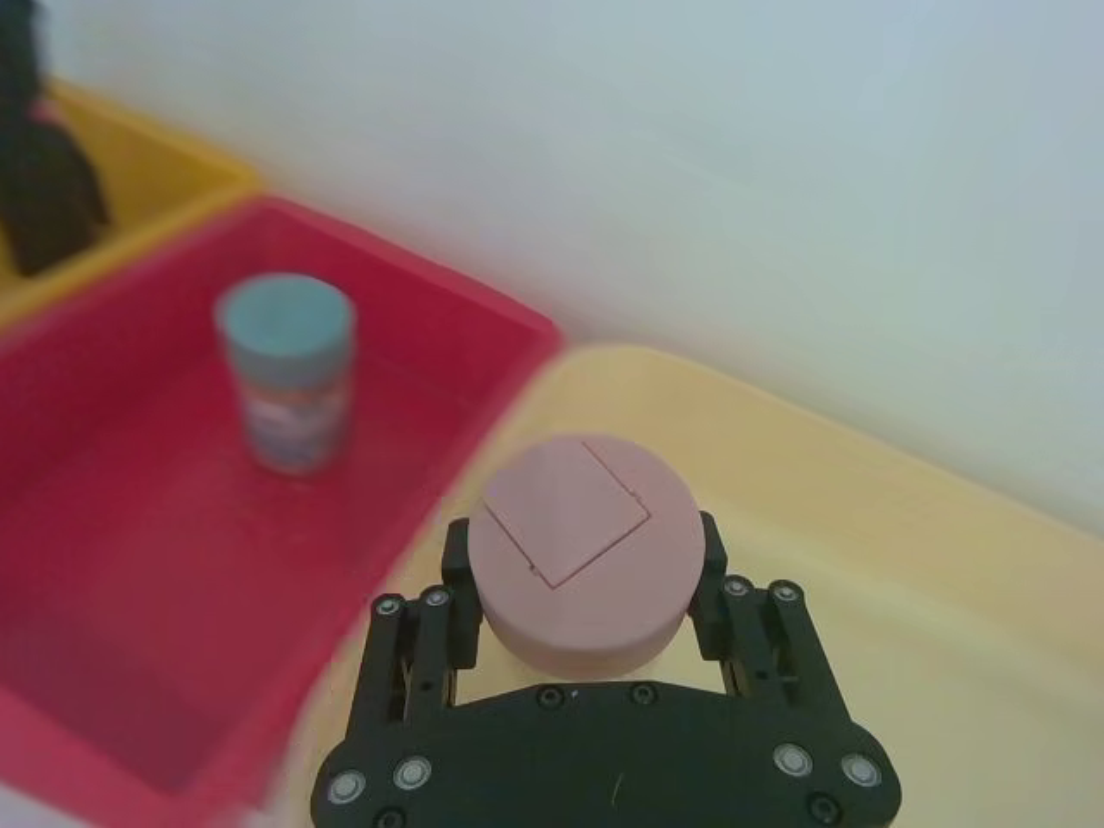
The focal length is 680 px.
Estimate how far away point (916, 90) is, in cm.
24.4
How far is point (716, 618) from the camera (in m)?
0.145
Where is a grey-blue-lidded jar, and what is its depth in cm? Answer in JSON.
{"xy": [285, 323], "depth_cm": 26.0}
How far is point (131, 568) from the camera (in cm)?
26.9
